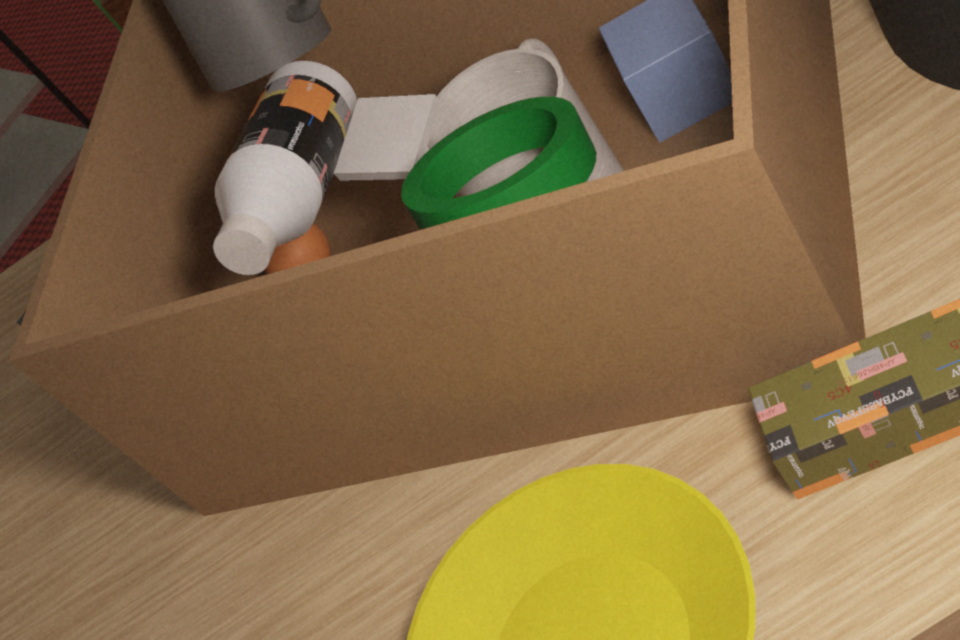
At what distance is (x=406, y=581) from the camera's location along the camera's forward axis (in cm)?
74.9

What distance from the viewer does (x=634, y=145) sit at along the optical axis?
0.857 m

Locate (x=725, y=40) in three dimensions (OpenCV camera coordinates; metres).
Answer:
(0.151, -0.172, 0.874)

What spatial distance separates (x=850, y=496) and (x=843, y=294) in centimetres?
9.5

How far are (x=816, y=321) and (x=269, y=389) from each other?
0.914 ft

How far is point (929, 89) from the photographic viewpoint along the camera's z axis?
30.55 inches

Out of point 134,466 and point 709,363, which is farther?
point 134,466

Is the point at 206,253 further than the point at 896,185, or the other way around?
the point at 206,253

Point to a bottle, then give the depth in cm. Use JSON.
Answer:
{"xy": [281, 164], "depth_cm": 75.4}

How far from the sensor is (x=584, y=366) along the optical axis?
69.9 cm

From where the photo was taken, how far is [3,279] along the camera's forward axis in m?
1.117

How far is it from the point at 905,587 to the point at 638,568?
0.415 feet

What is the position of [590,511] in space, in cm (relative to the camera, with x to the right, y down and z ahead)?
(5.5, 9.4, 70.2)

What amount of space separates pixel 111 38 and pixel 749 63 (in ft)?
7.799

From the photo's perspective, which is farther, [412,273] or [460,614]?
[460,614]

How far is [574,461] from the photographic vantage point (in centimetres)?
74.2

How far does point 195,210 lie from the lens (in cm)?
90.2

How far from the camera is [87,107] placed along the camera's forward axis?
104.96 inches
